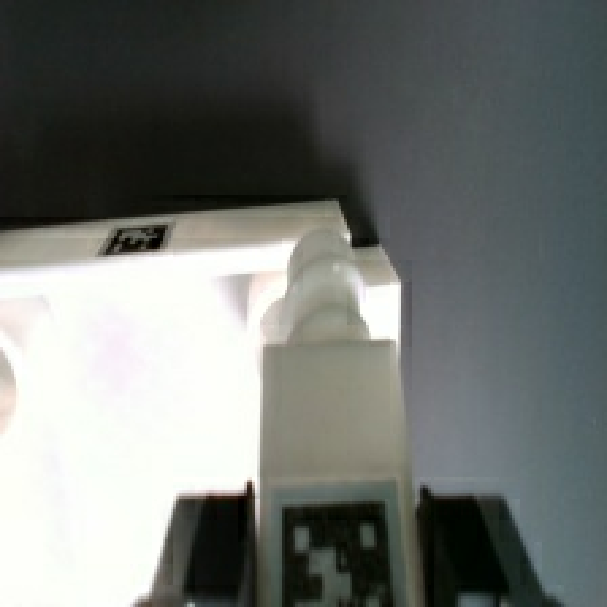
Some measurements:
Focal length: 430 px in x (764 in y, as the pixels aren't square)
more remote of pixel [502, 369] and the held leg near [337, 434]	pixel [502, 369]
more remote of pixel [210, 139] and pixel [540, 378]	pixel [540, 378]
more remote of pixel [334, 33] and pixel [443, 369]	pixel [443, 369]
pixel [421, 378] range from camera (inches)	8.3
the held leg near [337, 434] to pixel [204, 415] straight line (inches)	5.3
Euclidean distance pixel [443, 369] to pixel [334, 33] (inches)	4.1
